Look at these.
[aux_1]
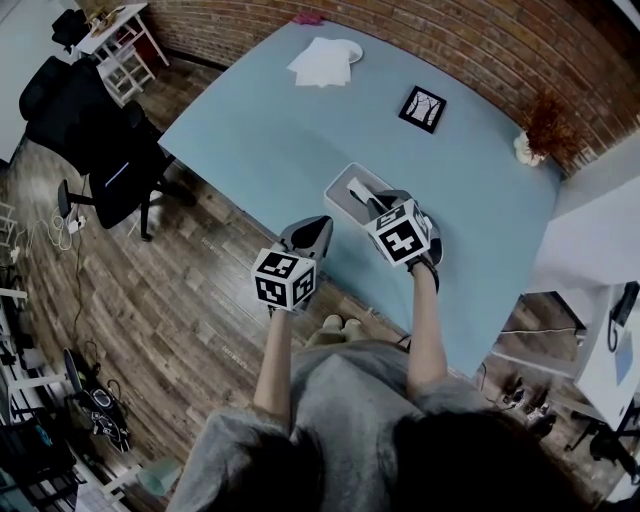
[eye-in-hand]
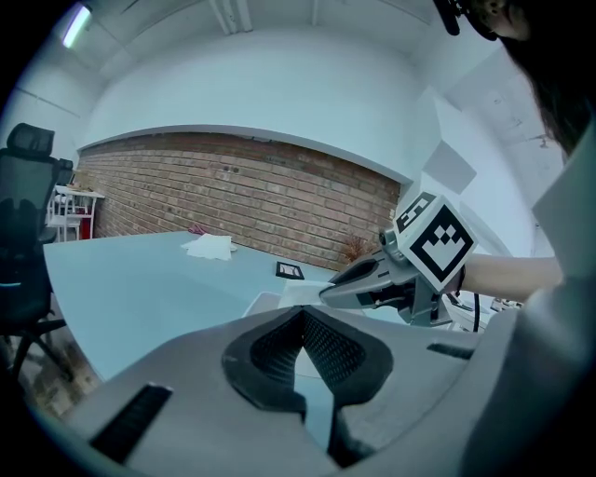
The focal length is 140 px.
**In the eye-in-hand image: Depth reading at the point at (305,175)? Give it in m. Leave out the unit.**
0.807

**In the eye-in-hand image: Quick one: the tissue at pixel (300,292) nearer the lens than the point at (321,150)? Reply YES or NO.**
YES

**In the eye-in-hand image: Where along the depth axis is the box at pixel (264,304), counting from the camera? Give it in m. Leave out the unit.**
0.241

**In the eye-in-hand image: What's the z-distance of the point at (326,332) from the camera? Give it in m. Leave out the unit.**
0.074

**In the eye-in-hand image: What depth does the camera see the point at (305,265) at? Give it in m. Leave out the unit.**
0.779

